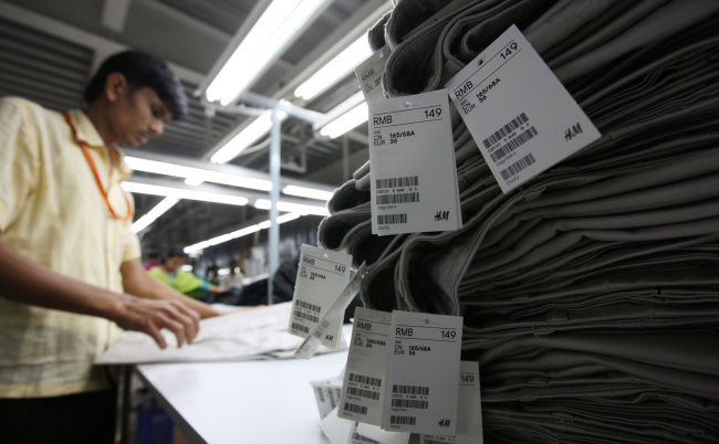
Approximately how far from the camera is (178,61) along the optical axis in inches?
114

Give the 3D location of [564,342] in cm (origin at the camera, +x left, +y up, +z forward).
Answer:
(-18, -11, 29)

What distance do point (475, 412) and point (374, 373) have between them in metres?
0.11

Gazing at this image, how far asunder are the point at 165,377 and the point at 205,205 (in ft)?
25.8

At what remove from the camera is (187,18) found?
8.34 feet

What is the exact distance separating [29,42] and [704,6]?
4.05 meters

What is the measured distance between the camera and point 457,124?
327 mm

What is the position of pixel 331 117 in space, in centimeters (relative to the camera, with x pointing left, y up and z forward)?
(15, 54, 171)

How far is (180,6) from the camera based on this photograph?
2459mm

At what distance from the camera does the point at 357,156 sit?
15.8ft

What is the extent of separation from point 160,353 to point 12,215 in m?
0.46

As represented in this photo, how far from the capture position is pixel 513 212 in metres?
0.30

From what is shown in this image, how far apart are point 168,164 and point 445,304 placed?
7.32 ft

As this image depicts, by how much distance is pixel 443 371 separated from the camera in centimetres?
31

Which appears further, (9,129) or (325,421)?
(9,129)

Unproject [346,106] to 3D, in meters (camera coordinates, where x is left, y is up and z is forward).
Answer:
(0.06, 0.56, 1.61)

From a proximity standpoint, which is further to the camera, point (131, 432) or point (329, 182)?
point (329, 182)

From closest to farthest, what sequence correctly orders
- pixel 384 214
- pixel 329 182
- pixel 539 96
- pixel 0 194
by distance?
1. pixel 539 96
2. pixel 384 214
3. pixel 0 194
4. pixel 329 182

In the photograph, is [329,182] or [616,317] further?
[329,182]

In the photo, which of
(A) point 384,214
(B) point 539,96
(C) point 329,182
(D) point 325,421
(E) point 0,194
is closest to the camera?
(B) point 539,96

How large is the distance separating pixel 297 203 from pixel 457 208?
11.6 ft

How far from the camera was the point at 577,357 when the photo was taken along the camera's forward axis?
293mm

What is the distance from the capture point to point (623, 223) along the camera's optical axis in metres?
0.26
